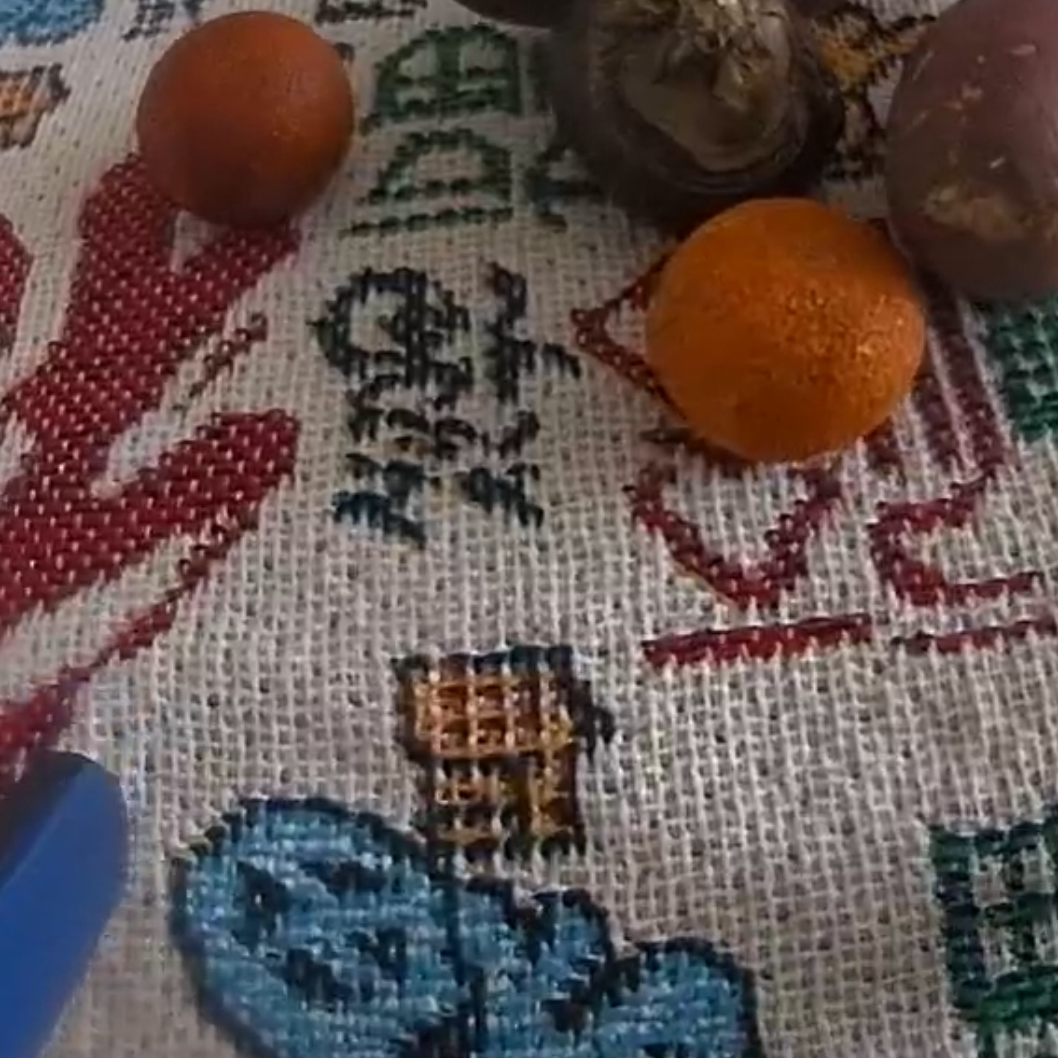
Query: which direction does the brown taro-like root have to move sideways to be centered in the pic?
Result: Left.
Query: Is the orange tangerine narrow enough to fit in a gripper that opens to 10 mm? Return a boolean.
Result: False
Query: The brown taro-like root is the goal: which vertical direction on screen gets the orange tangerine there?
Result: Up.
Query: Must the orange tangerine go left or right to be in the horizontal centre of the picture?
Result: Left.
